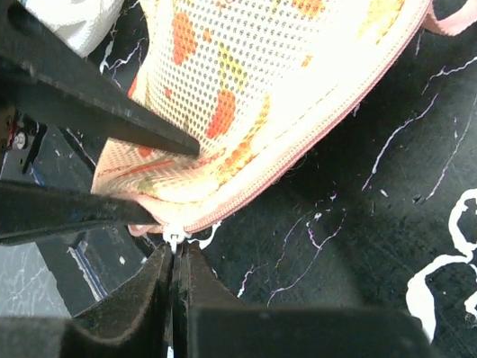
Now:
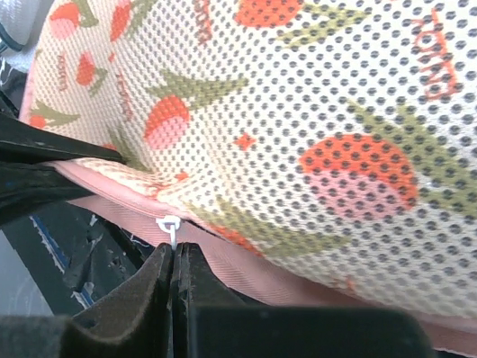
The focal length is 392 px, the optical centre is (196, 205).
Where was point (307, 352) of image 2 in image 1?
on the gripper
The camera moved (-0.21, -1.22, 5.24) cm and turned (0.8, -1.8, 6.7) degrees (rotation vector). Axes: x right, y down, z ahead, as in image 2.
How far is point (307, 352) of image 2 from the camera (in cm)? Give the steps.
Match in image 1: it moves with the camera, so can't triangulate
Depth ~ 3.2 cm
